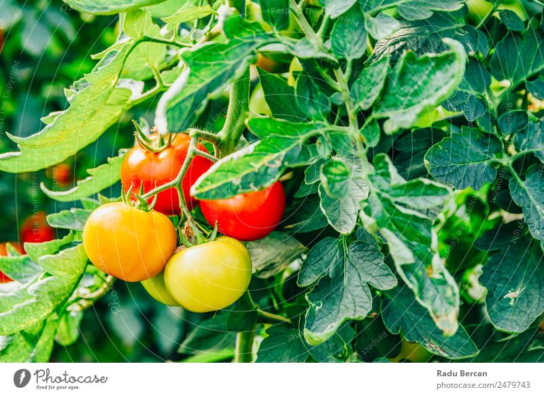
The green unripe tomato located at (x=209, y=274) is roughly 2.6 inches across.
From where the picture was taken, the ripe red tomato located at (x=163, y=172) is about 24.7 inches away.
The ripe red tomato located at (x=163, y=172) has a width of 2.8 inches.
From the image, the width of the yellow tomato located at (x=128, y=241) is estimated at 2.7 inches.
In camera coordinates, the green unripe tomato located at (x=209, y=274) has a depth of 23.3 inches.
